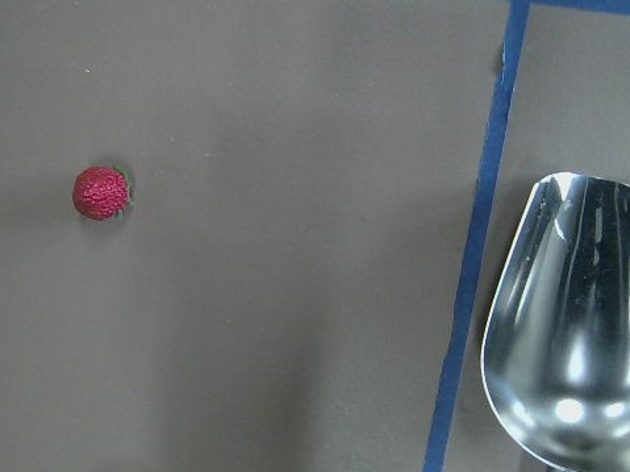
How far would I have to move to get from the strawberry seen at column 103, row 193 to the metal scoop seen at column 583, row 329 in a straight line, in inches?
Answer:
Straight line: 10.2in.
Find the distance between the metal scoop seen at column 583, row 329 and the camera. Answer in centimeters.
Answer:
Roughly 30.2cm.
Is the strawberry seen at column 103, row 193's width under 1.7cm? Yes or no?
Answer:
No
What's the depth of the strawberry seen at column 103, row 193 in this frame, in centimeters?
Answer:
34.2cm or so.
